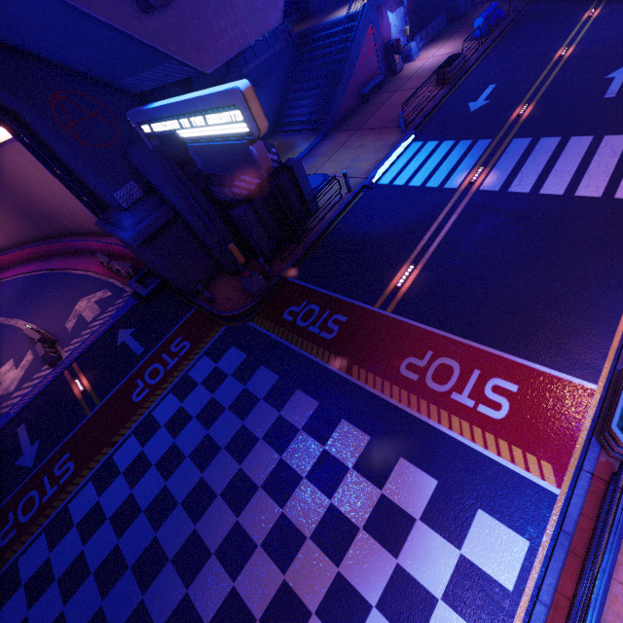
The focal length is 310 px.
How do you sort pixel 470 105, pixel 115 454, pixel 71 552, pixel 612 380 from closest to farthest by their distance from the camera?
pixel 612 380, pixel 71 552, pixel 115 454, pixel 470 105

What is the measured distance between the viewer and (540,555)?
583cm

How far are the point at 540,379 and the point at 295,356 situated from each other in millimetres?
6929

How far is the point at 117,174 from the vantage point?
11602 mm

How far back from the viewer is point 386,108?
20.5 m

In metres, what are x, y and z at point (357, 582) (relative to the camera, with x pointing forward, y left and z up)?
(6.52, -0.97, -5.68)

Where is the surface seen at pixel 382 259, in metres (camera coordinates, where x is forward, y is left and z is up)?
(12.20, -2.76, 2.04)

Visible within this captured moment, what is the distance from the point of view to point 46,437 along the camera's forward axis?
42.0ft

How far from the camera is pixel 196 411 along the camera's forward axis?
10852 millimetres

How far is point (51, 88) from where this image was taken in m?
9.68

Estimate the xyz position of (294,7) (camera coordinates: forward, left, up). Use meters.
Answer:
(29.45, 1.61, 28.76)

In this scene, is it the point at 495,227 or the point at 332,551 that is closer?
the point at 332,551

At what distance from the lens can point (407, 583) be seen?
20.5ft

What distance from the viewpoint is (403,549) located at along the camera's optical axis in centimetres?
659

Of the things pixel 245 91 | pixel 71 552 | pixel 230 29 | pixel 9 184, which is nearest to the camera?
pixel 245 91

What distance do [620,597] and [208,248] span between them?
49.5 ft

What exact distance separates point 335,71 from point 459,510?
2627 cm

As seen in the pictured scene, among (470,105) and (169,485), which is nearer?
(169,485)

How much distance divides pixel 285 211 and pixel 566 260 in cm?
1035

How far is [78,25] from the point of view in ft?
22.9

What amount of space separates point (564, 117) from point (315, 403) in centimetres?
1623

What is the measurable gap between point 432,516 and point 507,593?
159 cm

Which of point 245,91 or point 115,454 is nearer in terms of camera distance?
point 245,91
